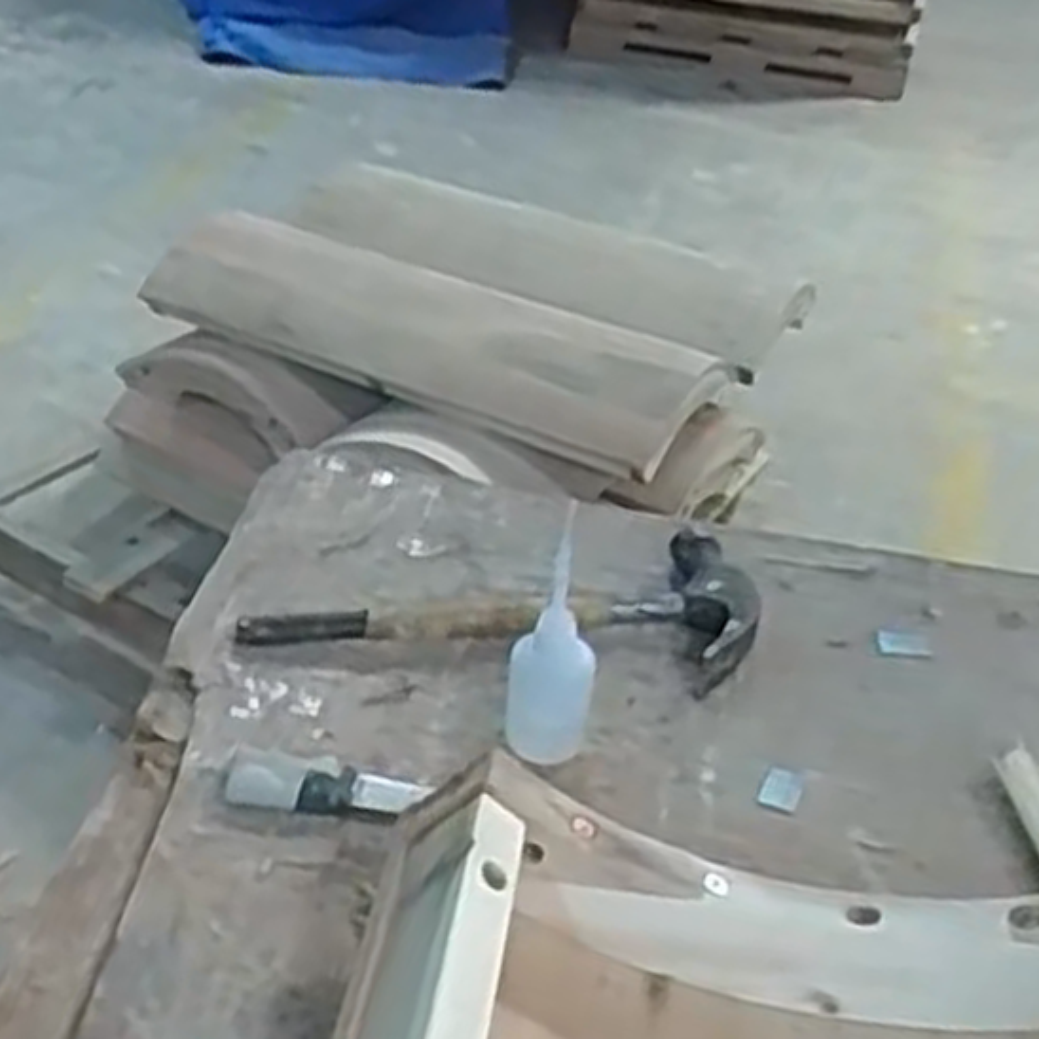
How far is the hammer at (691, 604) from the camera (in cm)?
67.6
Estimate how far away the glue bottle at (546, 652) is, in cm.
58.0
